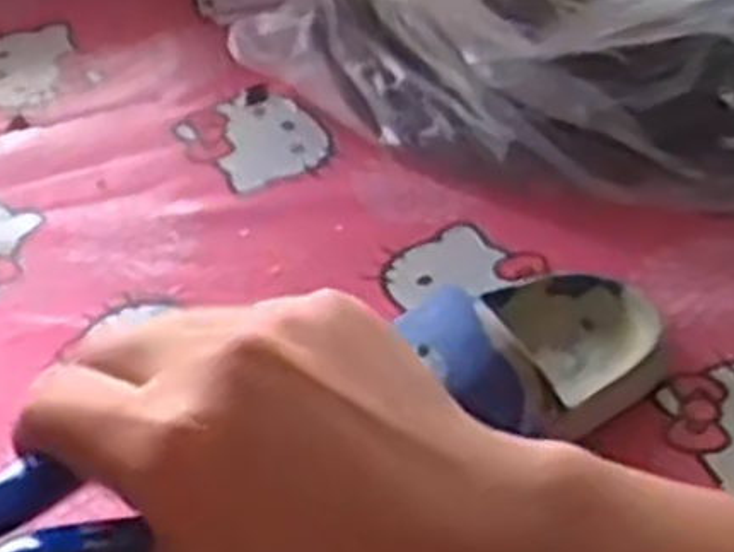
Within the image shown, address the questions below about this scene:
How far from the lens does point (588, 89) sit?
0.681m

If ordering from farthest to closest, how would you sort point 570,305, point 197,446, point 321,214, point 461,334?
point 321,214
point 570,305
point 461,334
point 197,446

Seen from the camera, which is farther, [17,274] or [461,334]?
[17,274]

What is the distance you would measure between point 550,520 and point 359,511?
4.1 centimetres

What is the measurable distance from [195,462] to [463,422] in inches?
2.50

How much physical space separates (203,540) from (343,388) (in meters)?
0.043

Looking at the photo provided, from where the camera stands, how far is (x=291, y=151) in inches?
28.93

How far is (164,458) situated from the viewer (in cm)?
27.3

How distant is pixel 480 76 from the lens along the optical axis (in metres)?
0.693

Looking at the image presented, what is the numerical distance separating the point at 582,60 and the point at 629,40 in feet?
0.086

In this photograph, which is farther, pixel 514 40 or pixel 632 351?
pixel 514 40

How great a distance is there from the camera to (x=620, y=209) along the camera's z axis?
68.5cm

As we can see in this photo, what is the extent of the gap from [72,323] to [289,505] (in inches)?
15.29

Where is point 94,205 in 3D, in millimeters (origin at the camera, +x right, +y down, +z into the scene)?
(-143, -36, 703)

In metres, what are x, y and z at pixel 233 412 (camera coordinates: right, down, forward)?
(-0.027, 0.027, 0.273)

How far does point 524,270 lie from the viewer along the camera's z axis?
0.666m

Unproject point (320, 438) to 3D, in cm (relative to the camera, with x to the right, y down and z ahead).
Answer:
(-1.0, 3.3, 27.9)

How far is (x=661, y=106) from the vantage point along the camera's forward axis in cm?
67.9

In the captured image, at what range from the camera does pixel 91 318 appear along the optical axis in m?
0.646

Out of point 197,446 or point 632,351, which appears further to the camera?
point 632,351

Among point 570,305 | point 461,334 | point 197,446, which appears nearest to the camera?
point 197,446

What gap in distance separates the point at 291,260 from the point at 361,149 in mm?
85

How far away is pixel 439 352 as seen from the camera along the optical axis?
21.81 inches
